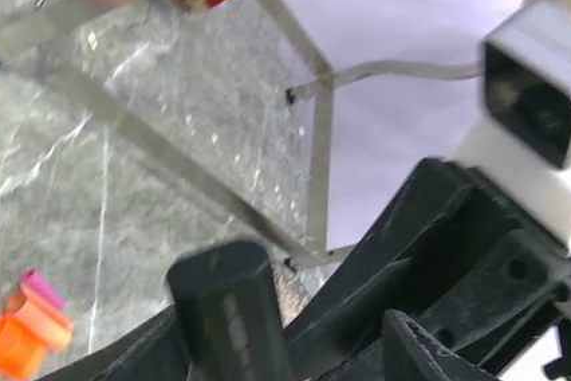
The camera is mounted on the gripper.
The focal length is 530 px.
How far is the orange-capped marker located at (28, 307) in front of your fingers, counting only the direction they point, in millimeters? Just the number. 85
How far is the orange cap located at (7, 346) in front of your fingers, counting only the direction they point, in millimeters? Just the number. 64
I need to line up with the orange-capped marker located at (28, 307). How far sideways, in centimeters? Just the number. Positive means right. -15.6
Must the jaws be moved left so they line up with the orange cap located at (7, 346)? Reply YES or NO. YES
